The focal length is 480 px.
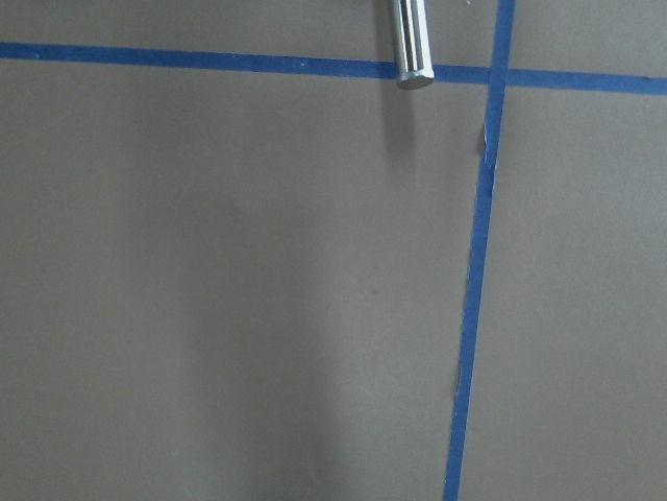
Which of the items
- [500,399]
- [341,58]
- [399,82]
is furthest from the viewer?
[500,399]

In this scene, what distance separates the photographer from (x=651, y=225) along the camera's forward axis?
0.29m

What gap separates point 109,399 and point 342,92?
0.842ft

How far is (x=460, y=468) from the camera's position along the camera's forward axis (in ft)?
1.06

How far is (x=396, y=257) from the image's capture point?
30.6cm

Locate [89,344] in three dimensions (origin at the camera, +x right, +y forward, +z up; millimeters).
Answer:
(-166, 326, -65)

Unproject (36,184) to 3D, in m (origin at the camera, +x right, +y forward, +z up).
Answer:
(-0.194, 0.313, 0.042)

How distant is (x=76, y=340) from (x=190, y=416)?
3.64 inches

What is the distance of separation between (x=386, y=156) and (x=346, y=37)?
75 millimetres

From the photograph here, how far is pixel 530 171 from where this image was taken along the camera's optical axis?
295 mm

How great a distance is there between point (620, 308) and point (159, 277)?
29.6 cm

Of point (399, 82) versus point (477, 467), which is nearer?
point (399, 82)

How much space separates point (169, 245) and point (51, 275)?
8.4 cm

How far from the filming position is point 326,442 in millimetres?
326

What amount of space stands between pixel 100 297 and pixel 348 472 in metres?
0.20

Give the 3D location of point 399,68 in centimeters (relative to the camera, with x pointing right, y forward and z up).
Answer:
(3.2, 24.0, 9.0)

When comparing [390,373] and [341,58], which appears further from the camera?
[390,373]

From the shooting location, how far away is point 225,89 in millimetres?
298

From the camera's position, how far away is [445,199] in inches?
11.81

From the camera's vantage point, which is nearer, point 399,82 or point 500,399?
point 399,82

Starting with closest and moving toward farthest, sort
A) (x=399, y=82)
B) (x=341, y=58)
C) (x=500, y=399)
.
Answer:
(x=399, y=82), (x=341, y=58), (x=500, y=399)

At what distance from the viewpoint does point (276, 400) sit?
0.32 m

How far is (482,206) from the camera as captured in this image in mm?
299
